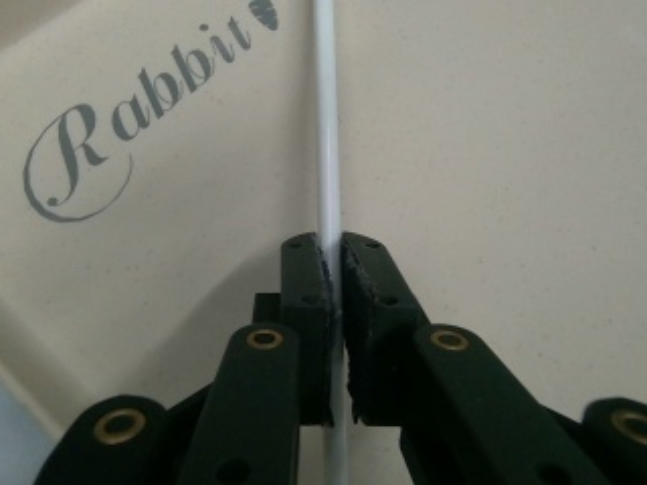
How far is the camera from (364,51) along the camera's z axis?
15.2cm

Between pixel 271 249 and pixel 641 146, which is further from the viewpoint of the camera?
pixel 641 146

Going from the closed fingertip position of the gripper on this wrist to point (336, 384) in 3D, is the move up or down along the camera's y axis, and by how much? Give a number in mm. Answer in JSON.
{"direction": "down", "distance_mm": 22}

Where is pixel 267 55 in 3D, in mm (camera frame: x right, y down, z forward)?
(-19, -62, 145)

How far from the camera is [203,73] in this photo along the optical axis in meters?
0.138

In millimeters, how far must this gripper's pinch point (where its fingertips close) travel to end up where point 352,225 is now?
17

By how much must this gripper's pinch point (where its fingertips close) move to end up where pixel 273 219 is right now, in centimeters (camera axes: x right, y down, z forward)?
(-1.5, -1.4, 1.1)

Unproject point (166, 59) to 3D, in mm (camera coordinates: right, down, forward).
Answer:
(-51, -59, 138)

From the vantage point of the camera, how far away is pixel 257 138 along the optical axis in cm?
13.3

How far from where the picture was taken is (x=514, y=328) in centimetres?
12.6

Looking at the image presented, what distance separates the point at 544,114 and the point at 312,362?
12.7cm

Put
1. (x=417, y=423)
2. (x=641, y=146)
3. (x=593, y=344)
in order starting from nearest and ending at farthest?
1. (x=417, y=423)
2. (x=593, y=344)
3. (x=641, y=146)

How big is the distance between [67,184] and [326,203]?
0.239 feet

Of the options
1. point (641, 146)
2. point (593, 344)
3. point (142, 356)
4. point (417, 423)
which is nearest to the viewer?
point (417, 423)

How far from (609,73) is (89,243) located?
0.184 m

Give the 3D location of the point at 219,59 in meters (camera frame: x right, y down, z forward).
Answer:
(-0.034, -0.060, 0.141)

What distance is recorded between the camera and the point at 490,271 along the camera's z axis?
0.428 feet

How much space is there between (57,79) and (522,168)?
0.149 m

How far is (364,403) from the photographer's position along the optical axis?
80 mm

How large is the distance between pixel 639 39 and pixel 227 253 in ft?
0.573

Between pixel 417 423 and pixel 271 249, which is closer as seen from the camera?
pixel 417 423

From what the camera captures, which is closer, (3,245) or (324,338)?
(324,338)

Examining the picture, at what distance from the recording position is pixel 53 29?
0.440 ft

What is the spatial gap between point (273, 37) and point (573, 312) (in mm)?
127

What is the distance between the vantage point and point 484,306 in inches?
4.97

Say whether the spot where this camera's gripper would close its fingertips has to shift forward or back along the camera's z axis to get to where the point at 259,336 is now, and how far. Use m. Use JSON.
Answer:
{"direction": "back", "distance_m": 0.042}

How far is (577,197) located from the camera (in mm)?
144
